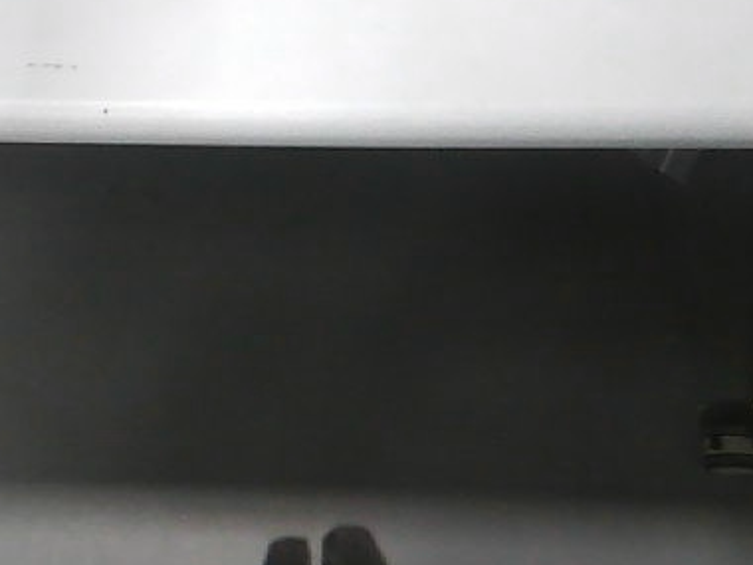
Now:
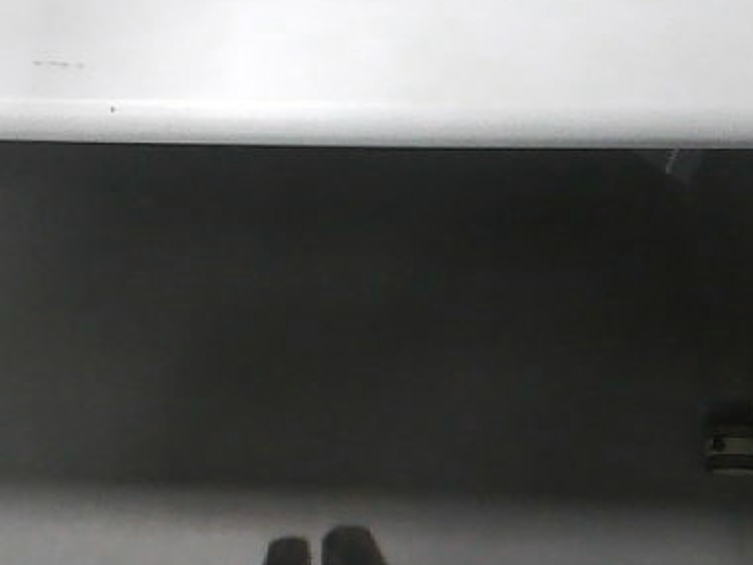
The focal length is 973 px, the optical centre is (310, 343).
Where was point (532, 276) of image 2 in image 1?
[529, 275]
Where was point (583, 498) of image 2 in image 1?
[581, 497]
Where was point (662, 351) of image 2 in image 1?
[660, 350]
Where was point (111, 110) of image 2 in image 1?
[105, 111]
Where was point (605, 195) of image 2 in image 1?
[602, 194]
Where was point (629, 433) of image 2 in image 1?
[627, 432]
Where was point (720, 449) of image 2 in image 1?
[718, 448]
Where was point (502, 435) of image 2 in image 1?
[500, 434]
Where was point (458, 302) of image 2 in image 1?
[456, 301]
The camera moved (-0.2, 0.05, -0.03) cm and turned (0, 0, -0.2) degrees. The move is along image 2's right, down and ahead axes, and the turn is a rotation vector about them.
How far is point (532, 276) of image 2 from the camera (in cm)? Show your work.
In image 1: (529, 275)
Lens distortion: small
Corrected for the turn = (529, 275) rotated by (0, 0, 0.2) degrees = (529, 276)
Disparity in x = 529 − 532 = -3 px, too small to triangulate
Estimated depth ≈ 112.1 cm
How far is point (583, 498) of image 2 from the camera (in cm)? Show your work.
In image 1: (581, 497)
Lens distortion: small
Corrected for the turn = (581, 497) rotated by (0, 0, 0.2) degrees = (580, 498)
Disparity in x = 580 − 583 = -3 px, too small to triangulate
Estimated depth ≈ 105.4 cm
